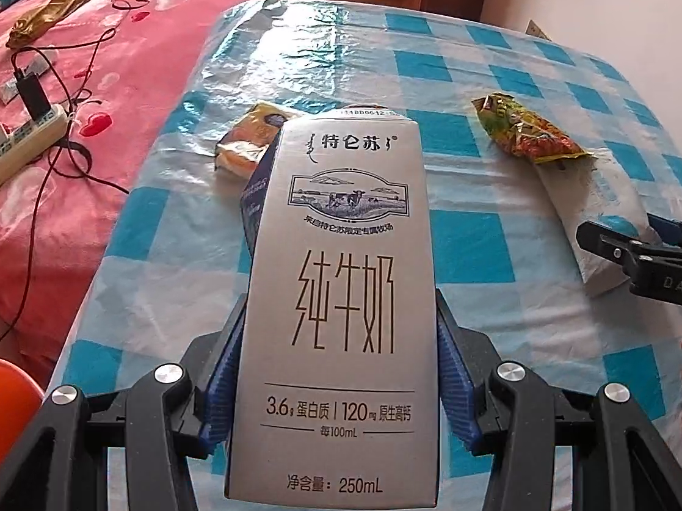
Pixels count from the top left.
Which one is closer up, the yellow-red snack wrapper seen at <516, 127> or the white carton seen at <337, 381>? The white carton
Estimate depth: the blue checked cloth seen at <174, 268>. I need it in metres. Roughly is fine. 0.20 metres
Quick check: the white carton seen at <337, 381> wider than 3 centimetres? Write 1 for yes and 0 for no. 1
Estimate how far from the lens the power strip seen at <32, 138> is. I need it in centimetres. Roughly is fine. 39 centimetres
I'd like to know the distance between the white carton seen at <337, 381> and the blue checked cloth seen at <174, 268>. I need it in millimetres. 148 millimetres
